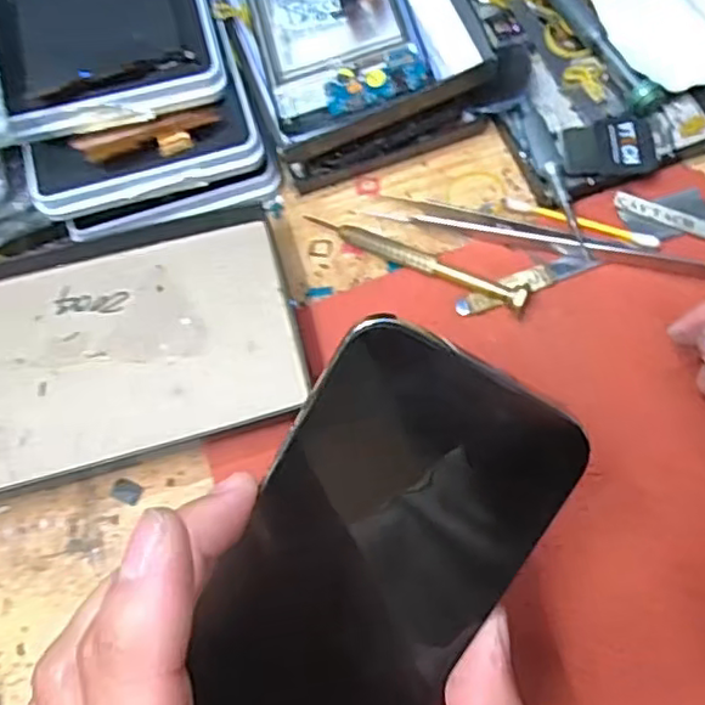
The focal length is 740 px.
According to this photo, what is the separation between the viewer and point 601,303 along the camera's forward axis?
31.5 centimetres

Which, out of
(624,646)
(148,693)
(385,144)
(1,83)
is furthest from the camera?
(385,144)

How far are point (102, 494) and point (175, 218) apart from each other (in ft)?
0.422

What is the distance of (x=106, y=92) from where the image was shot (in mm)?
316

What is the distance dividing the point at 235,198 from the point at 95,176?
0.062m

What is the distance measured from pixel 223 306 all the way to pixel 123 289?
45 millimetres

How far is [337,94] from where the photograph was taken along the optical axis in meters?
0.316

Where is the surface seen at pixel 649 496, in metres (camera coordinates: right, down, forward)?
(0.113, 0.055, 0.280)

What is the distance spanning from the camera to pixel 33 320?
0.321 meters

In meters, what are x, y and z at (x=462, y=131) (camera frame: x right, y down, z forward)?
(0.055, -0.110, 0.357)

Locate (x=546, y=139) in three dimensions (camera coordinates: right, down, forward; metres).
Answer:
(0.091, -0.100, 0.334)

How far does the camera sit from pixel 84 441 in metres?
0.304

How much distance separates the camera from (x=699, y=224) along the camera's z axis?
1.050 ft

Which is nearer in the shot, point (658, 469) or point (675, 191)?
point (658, 469)

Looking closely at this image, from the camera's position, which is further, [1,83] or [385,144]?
[385,144]

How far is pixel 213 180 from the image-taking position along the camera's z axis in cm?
33.3

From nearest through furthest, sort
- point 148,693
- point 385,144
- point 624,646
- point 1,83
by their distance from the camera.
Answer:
point 148,693
point 624,646
point 1,83
point 385,144

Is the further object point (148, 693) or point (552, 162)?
point (552, 162)

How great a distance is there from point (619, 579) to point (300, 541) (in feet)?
0.391

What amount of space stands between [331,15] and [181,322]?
15.2cm

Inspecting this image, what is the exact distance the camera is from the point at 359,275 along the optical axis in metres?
0.339

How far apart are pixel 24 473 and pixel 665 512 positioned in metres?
0.248

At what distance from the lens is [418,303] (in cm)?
32.7
